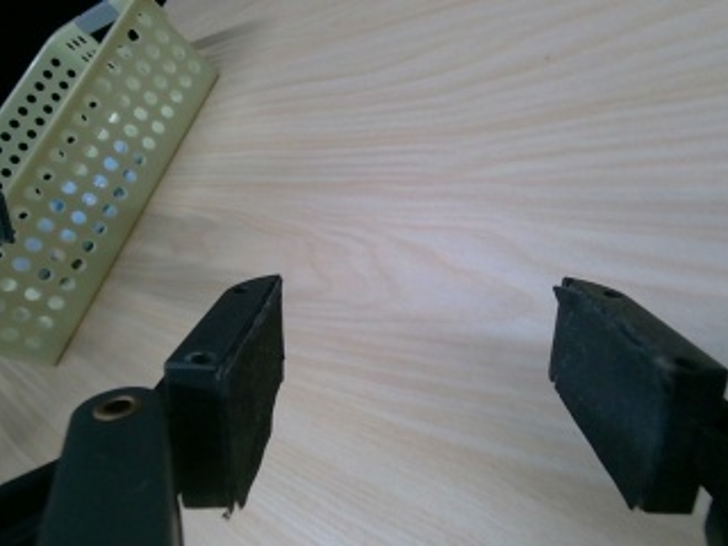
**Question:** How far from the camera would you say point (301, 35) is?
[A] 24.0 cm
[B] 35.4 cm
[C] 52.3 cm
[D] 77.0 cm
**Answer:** B

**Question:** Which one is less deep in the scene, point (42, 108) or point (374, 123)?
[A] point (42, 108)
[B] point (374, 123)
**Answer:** B

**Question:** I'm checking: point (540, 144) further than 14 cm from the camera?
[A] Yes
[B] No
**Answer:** A

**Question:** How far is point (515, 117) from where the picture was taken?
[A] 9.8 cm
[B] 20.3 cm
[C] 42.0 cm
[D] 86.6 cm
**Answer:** B

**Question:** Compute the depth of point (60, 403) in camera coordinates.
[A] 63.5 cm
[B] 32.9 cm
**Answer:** B

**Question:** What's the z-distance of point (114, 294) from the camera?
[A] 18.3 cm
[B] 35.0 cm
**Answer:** B

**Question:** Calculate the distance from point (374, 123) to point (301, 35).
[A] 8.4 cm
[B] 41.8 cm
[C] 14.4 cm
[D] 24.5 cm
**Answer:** C

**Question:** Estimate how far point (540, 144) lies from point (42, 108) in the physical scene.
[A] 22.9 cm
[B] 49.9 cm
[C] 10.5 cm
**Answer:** B

